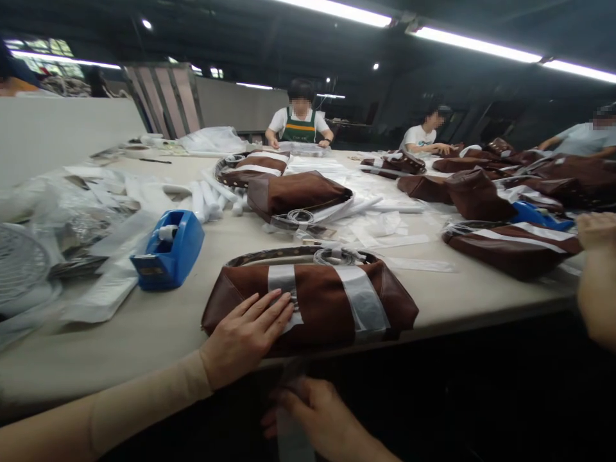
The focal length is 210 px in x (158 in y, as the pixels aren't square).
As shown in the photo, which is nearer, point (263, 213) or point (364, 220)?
point (263, 213)

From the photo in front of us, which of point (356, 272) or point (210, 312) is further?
point (356, 272)

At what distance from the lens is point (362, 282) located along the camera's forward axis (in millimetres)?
349

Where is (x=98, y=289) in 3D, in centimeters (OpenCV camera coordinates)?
(-34.7, 12.9, 34.4)

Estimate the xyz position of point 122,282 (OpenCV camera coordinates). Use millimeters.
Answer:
(-331, 123, 370)

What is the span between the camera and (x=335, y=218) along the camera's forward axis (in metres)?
0.638

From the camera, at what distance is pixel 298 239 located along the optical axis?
0.518m

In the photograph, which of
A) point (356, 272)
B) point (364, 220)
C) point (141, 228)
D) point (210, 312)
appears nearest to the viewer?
point (210, 312)

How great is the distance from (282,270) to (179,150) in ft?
4.423

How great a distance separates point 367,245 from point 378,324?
31.2 centimetres

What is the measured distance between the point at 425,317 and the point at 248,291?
1.090ft

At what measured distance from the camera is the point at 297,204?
60.0 centimetres

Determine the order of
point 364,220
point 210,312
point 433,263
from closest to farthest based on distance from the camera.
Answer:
1. point 210,312
2. point 433,263
3. point 364,220

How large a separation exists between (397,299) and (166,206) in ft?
2.013

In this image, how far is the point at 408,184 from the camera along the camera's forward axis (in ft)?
3.120

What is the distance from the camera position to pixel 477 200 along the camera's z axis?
753mm

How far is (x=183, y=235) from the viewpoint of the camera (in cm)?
43.1

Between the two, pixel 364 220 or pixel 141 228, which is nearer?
pixel 141 228

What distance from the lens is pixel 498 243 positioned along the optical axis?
520mm

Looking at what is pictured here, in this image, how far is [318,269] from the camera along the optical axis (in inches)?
14.57

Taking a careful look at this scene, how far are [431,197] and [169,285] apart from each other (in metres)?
1.012

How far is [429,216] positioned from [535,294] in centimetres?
41.8

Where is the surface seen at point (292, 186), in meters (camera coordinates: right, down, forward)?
(-0.045, -0.177, 0.611)
